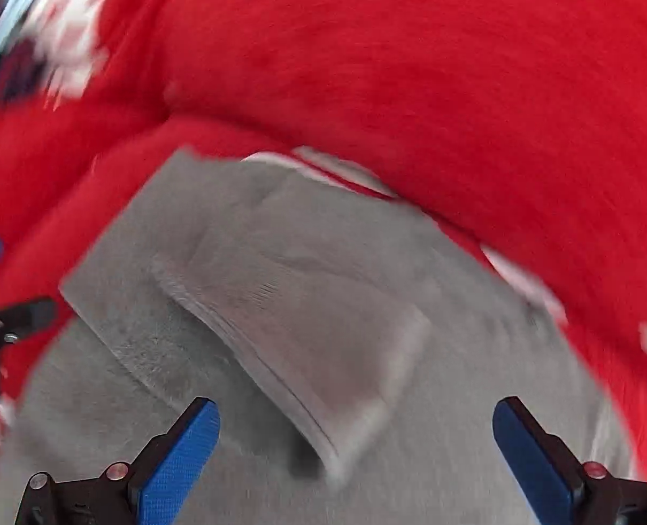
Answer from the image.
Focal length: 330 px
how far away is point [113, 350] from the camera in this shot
0.160 m

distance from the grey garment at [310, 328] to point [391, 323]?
0.053 m

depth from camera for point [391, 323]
0.209 m

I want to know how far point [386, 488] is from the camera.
0.150 m

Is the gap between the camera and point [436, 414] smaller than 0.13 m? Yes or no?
No

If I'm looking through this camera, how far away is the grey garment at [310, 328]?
0.197 m

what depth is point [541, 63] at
0.139 m

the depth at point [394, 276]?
0.230 m

